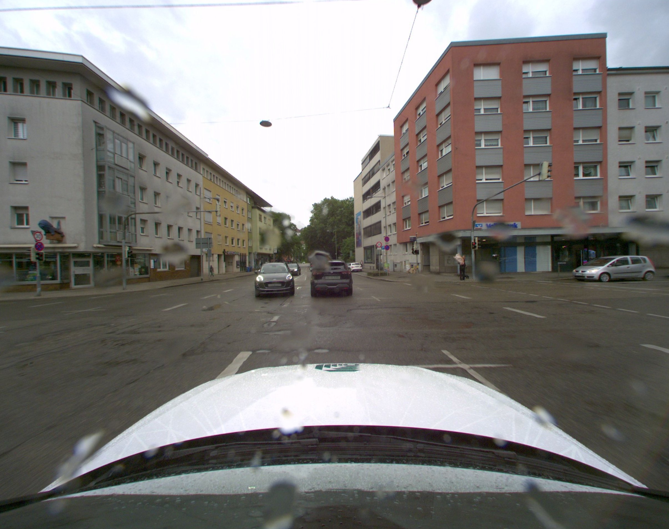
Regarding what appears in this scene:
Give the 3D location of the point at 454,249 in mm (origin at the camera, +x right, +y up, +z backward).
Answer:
(11306, 1401, -25360)

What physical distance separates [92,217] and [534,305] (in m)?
26.5

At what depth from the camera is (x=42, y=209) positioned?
18318 mm

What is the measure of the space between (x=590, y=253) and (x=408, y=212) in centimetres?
1750

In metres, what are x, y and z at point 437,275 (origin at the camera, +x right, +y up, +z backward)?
(9.18, -0.91, -24.01)

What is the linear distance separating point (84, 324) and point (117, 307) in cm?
308

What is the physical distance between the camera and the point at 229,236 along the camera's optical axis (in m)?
43.6

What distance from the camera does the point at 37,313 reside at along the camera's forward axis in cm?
944

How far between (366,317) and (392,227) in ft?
100

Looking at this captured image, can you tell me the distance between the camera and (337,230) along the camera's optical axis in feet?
250

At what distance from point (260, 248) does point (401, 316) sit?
52.5 meters

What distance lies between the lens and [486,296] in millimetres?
10419

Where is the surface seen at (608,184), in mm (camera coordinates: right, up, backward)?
(21931, 6326, -21576)

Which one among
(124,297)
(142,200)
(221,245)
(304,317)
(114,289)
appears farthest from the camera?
(221,245)

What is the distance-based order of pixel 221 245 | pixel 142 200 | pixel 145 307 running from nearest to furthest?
1. pixel 145 307
2. pixel 142 200
3. pixel 221 245

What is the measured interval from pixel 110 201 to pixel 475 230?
27913 millimetres

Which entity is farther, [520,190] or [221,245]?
[221,245]

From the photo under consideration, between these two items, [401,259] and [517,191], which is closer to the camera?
[517,191]

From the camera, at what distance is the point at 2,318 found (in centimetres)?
861

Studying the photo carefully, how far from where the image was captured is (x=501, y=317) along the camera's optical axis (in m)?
6.72

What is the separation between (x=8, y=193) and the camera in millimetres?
17909

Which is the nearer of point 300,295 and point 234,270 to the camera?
point 300,295

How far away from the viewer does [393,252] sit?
36261 mm
